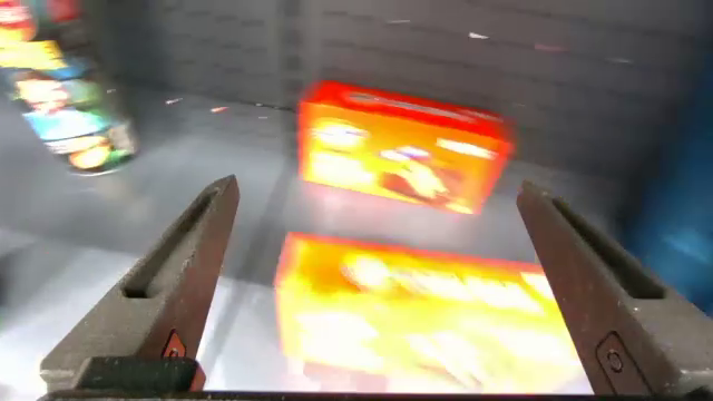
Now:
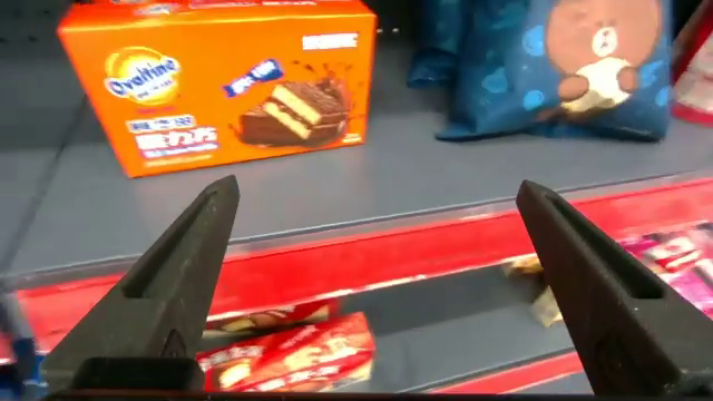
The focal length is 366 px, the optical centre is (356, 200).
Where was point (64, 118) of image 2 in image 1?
[256, 253]
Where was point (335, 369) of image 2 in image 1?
out of view
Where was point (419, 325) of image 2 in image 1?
out of view
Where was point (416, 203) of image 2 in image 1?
out of view
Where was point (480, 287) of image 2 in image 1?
out of view
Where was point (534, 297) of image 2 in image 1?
out of view
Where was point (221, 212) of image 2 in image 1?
on the gripper
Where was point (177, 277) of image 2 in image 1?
on the gripper
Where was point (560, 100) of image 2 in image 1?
out of view
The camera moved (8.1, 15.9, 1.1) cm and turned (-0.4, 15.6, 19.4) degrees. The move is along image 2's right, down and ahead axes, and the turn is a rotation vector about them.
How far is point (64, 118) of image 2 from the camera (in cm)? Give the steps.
Same point in image 1: (256, 253)
Lens distortion: small
Without the rotation = (256, 253) rotated by (0.4, -15.6, -19.4) degrees = (167, 308)
Parallax in y = 308 - 118 = 190 px
Pixels from centre = 308 - 200 = 108 px
Depth = (focal length * move down - pixels from centre * move ahead) / parallax = (366 * 15.9 - 108 * 1.1) / 190 = (5819.4 - 118.8) / 190 = 5700.6 / 190 = 30.0 cm
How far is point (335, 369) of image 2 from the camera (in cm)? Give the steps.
Same point in image 1: out of view, so can't triangulate
Depth by eye: about 48.8 cm
